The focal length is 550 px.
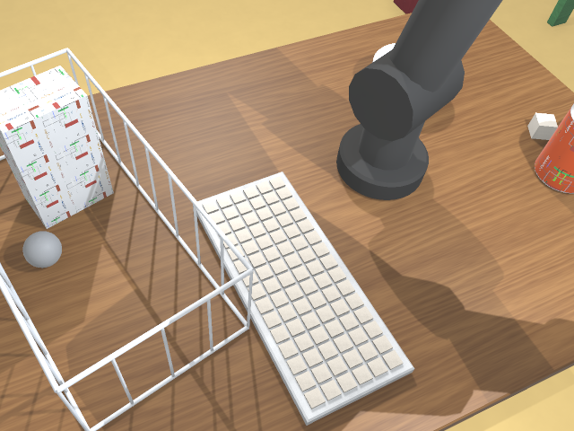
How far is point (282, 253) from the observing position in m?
0.656

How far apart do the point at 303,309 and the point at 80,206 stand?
0.310 meters

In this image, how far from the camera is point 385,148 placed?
0.695m

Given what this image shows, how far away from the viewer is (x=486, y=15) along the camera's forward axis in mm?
529

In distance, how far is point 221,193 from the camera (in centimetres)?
70.6

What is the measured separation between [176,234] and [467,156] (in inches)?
16.82

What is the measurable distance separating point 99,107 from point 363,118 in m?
0.397

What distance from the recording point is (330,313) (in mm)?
615

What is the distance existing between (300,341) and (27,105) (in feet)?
1.248

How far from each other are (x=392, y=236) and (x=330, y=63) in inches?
13.50

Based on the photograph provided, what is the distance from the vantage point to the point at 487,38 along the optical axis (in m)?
0.973

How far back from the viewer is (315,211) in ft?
2.359

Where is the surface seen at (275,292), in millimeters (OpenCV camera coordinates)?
(-13, 88, 628)

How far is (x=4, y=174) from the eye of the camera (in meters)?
0.712

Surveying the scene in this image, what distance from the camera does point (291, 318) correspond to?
60.7cm

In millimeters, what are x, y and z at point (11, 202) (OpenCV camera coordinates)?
(-355, -17, 686)

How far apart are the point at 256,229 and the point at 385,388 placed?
0.233 metres

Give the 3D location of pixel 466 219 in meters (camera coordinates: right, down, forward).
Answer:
(0.233, 0.005, 0.732)
